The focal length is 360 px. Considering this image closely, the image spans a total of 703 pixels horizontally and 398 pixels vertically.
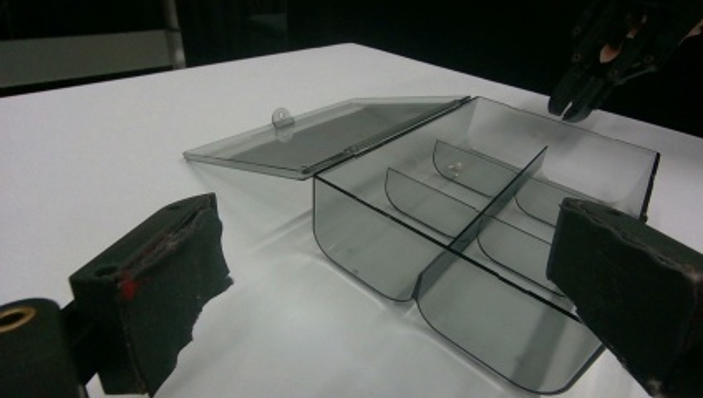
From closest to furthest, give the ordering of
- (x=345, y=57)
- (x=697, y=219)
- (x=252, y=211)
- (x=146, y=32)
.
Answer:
(x=252, y=211) < (x=697, y=219) < (x=345, y=57) < (x=146, y=32)

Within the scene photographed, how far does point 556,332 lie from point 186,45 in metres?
2.110

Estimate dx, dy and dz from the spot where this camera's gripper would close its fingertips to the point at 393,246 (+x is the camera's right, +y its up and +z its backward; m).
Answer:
(0.007, -0.011, -0.031)

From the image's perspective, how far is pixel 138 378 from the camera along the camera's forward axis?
0.199 feet

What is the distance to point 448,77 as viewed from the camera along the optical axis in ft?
1.602

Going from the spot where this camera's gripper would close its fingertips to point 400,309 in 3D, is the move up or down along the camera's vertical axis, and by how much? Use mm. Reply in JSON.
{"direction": "down", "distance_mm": 42}

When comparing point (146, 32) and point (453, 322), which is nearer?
point (453, 322)

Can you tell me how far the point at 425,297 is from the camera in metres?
0.146

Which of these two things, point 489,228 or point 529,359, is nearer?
point 529,359

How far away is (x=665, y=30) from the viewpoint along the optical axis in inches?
9.96

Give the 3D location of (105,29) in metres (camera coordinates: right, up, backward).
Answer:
(-1.044, 0.722, -1.511)

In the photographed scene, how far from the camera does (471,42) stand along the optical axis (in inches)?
25.53

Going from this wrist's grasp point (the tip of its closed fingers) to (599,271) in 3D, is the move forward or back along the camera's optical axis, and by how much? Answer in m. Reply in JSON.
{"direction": "back", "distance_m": 0.037}

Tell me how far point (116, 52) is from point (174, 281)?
1.919 meters

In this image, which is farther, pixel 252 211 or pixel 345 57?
pixel 345 57

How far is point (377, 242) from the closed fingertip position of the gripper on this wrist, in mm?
38

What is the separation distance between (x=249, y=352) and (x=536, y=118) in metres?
0.238

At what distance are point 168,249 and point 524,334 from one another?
0.113 metres

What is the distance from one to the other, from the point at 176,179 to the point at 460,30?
1.994 ft

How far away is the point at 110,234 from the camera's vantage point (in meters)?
0.184

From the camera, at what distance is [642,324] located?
0.216 feet

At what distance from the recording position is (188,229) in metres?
0.074

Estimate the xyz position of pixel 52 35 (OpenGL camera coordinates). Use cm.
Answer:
(-119.6, 65.5, -142.8)

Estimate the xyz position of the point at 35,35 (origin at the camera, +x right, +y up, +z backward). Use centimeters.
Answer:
(-123.7, 64.1, -140.1)

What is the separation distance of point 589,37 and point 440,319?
283mm

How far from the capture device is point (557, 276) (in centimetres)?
9.1

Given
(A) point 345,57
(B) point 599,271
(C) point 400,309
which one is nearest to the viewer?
(B) point 599,271
